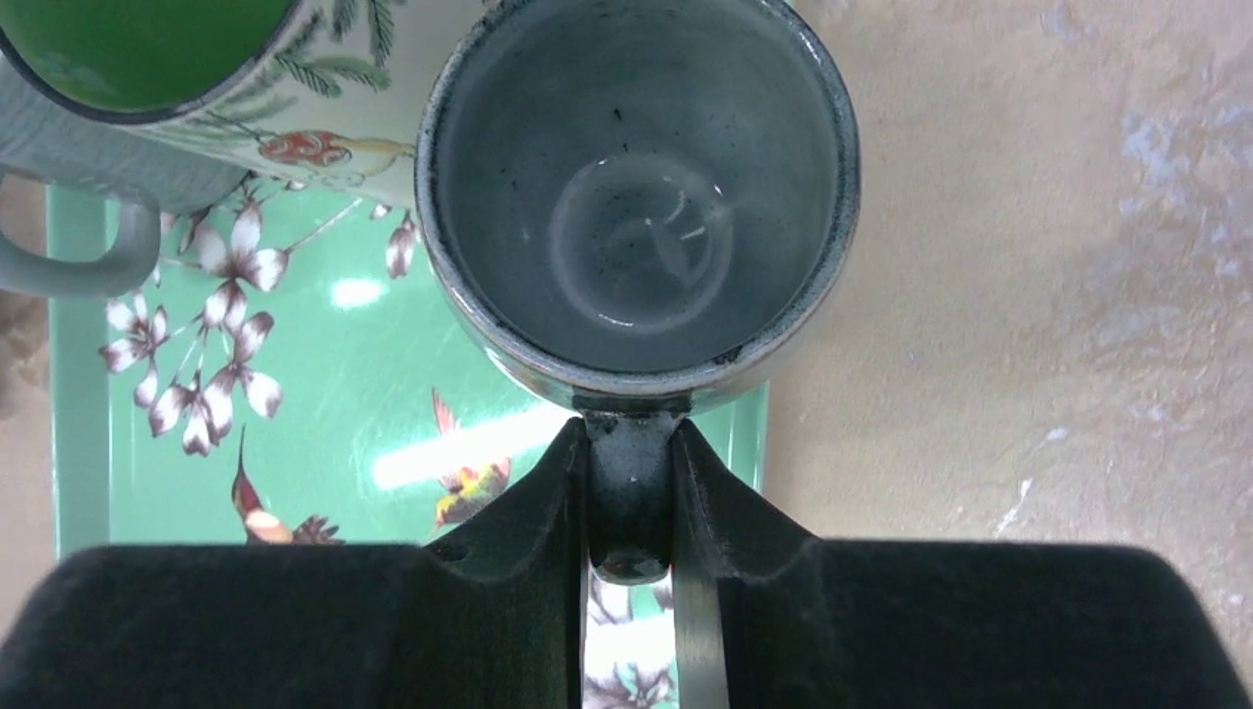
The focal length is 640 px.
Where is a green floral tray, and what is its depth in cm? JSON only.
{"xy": [284, 338], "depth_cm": 26.2}
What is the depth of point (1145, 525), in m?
0.193
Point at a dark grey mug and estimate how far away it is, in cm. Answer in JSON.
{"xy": [642, 169], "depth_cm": 12.5}
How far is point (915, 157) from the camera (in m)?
0.202
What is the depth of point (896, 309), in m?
0.207
